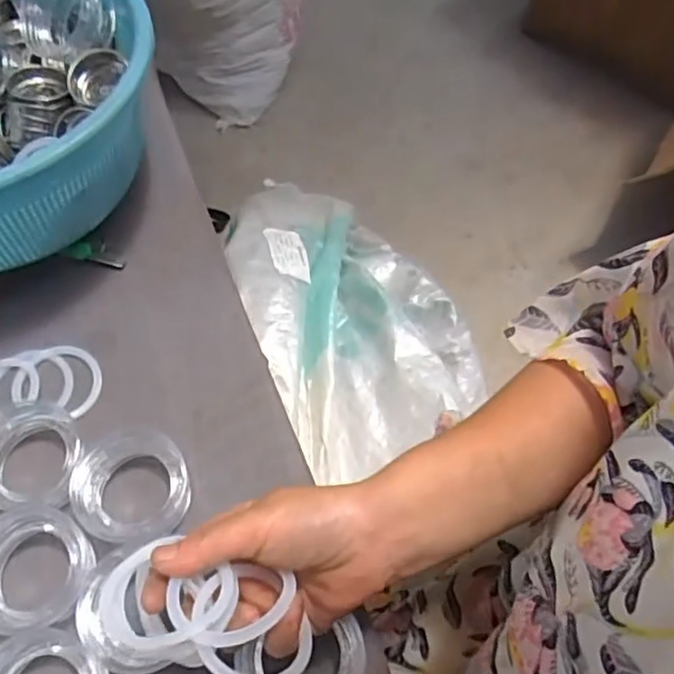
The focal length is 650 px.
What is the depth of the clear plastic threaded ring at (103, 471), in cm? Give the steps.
Edges: (68, 487), (191, 487)
True size ≈ 7.8 cm
Size in pixels = 191 − 68 = 123 px
Depth = focal length × true size / size in pixels = 650 × 7.8 / 123 = 41.2 cm
